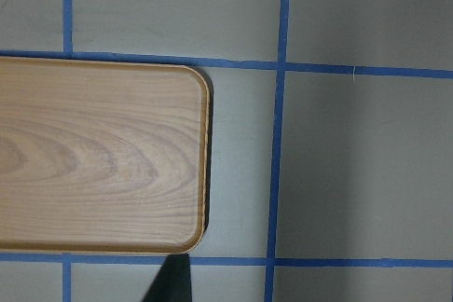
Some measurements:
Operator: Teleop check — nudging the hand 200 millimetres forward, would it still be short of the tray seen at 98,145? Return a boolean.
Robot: True
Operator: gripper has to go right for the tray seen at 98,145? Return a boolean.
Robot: False
